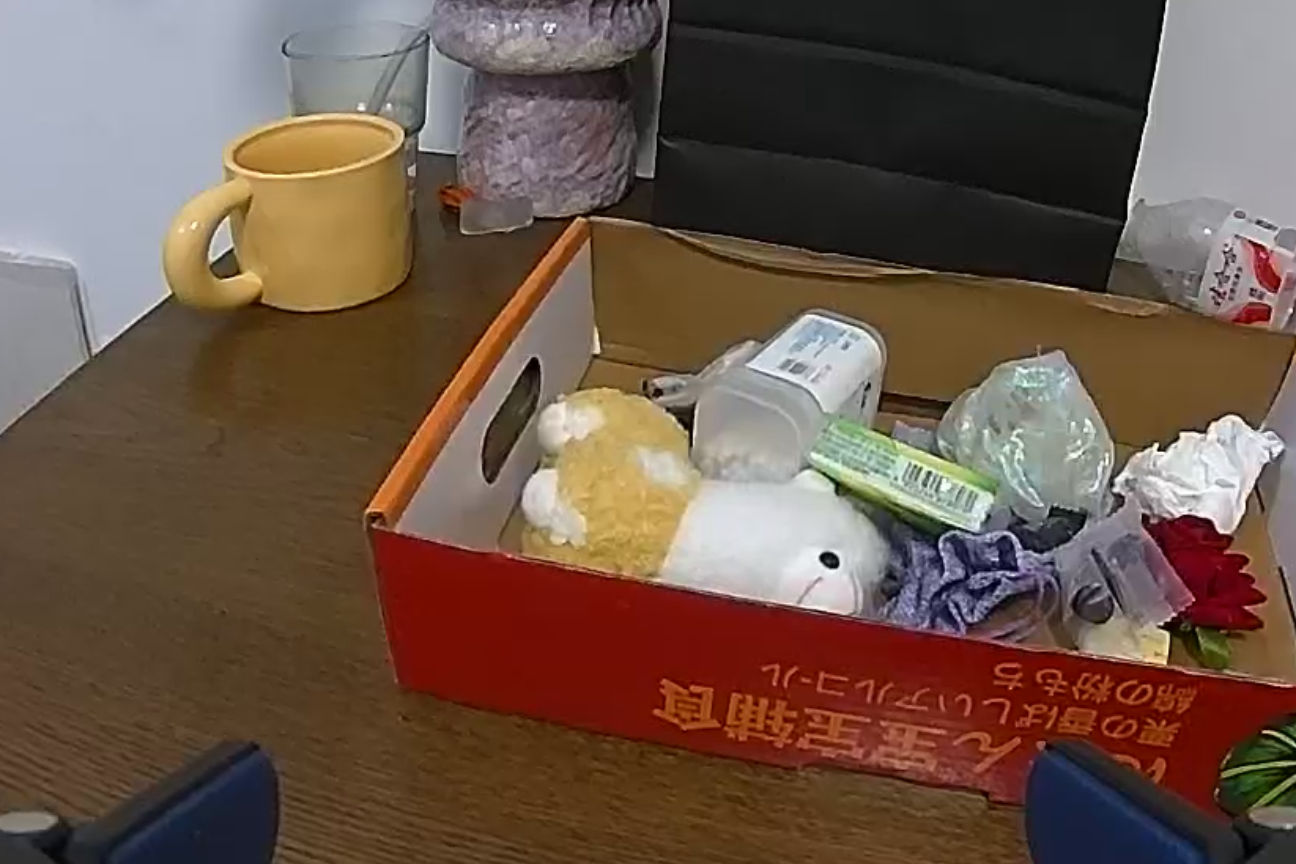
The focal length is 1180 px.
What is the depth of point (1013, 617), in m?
0.390
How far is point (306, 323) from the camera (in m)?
0.575
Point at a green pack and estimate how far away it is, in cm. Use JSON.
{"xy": [901, 479], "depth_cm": 38.0}
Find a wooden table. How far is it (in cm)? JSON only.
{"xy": [161, 510], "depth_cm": 44.7}
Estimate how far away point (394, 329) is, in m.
0.571
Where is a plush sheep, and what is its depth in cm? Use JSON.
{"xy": [759, 534], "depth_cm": 37.0}
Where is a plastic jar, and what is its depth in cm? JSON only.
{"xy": [791, 392], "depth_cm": 40.6}
